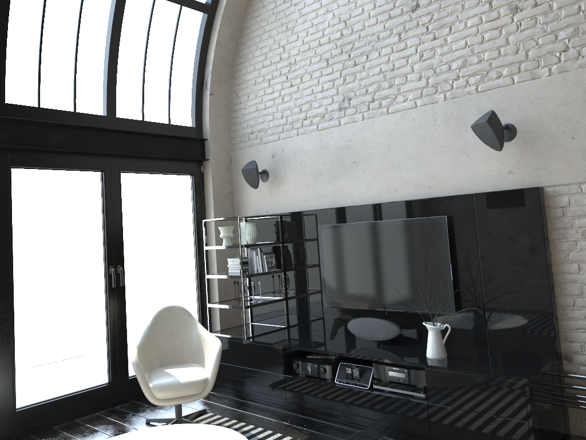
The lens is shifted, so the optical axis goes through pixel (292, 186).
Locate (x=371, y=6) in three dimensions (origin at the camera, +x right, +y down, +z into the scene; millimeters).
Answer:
(722, -1666, 4680)

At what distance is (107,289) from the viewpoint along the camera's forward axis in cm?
482

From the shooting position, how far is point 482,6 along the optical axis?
3980 mm

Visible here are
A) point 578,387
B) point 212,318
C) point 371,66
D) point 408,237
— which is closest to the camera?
point 578,387

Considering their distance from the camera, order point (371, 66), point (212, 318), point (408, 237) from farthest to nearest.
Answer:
point (212, 318) → point (371, 66) → point (408, 237)

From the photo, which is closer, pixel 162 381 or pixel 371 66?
pixel 162 381

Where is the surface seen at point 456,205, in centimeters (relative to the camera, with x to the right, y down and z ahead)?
(129, 15, 399)

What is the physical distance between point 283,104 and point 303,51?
1.94 feet

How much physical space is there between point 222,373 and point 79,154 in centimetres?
251

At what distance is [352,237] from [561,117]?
194 centimetres

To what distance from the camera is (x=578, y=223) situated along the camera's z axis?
3492 mm

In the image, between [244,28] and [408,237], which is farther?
[244,28]

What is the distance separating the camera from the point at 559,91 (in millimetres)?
3587

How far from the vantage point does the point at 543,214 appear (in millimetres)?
3598

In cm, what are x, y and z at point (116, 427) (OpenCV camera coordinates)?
(-147, 201, 423)

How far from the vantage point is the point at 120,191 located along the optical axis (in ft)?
16.5

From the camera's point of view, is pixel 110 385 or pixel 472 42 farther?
pixel 110 385

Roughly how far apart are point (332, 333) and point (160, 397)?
1.67m

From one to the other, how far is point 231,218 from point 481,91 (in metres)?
2.52

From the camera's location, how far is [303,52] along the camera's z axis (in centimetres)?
525

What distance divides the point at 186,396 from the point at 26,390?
2736 mm

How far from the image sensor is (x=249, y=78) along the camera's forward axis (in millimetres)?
5783

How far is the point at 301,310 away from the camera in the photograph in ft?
16.6
